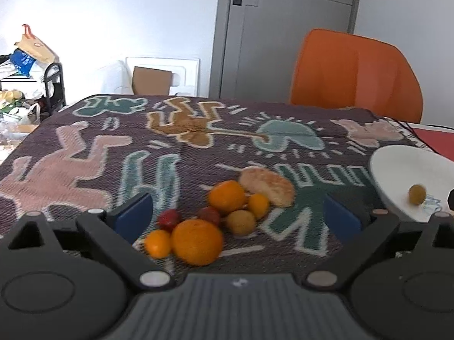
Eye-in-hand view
<question>Let's figure out how wide the brownish-yellow round fruit seen at (239, 222) is. Report lengths in centimetres. Digits only.</question>
<answer>2.7</answer>
<question>What's the depth to the white plate? Report lengths in centimetres. Digits only.</question>
<answer>36.5</answer>
